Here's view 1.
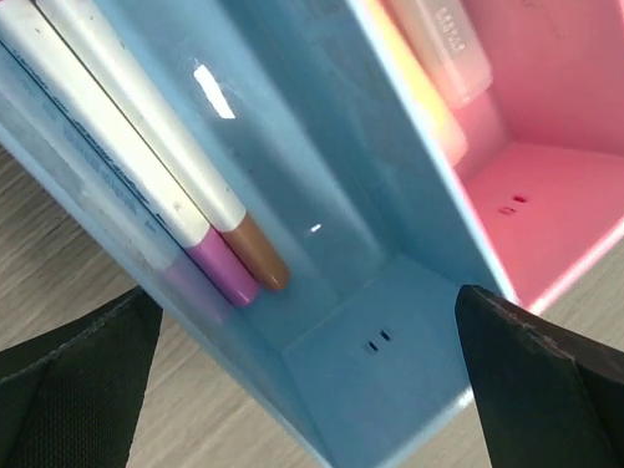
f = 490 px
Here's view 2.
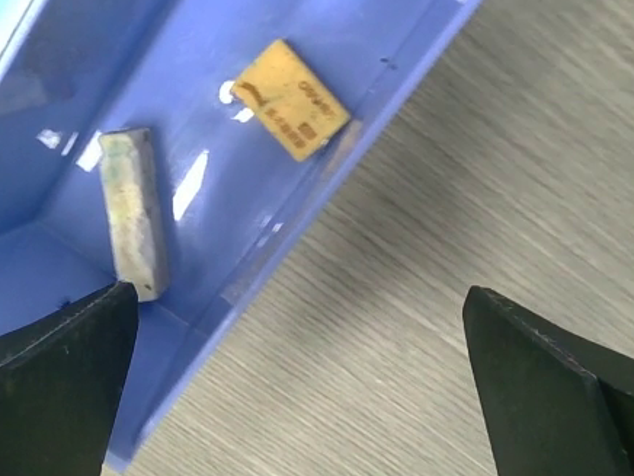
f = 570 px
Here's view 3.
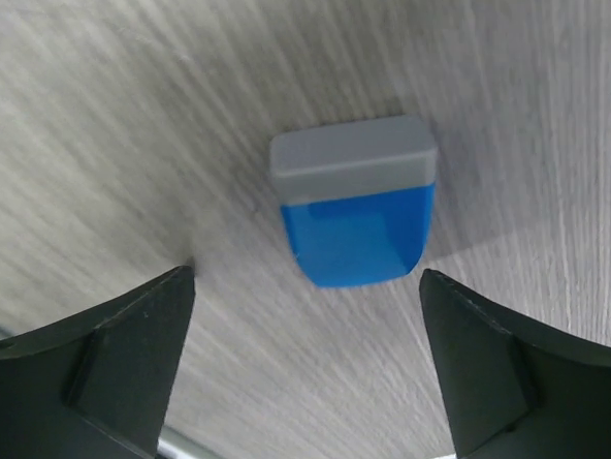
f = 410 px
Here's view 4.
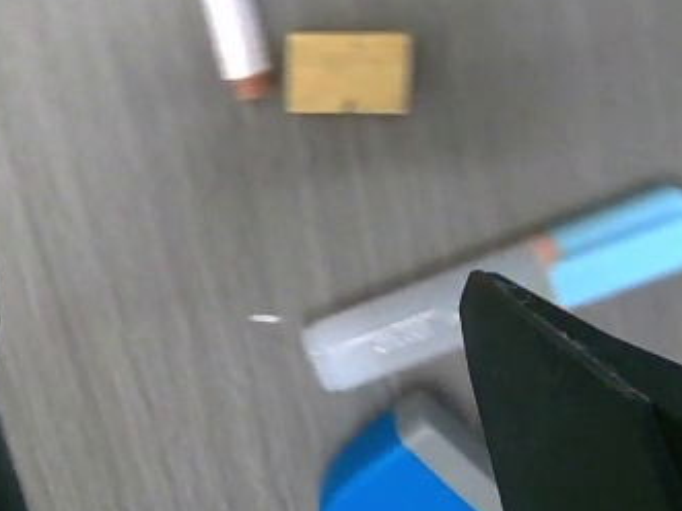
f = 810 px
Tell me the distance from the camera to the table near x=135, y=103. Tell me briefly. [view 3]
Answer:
About 11.1 centimetres.
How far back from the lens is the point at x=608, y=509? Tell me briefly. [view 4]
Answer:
Estimated at 9.6 centimetres.
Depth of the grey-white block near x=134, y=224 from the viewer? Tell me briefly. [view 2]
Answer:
Depth: 17.7 centimetres.
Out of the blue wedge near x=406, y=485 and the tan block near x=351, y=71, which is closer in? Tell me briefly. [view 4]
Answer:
Looks like the tan block.
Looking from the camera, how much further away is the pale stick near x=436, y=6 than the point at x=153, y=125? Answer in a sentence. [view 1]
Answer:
I'd say 2.4 centimetres.
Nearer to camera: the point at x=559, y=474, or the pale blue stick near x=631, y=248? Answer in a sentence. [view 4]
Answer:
The point at x=559, y=474 is closer to the camera.
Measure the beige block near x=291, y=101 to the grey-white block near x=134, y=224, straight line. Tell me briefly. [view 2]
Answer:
6.2 centimetres or so.
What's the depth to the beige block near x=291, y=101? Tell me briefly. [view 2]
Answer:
17.3 centimetres or so.
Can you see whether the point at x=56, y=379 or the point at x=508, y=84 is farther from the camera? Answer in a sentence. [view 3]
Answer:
The point at x=508, y=84 is the more distant one.
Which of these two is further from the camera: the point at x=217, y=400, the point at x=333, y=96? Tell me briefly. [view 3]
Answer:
The point at x=217, y=400, by depth.
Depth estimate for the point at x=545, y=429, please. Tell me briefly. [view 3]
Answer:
Roughly 6.8 centimetres.
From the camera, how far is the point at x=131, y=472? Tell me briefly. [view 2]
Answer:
Somewhere near 22.7 centimetres.
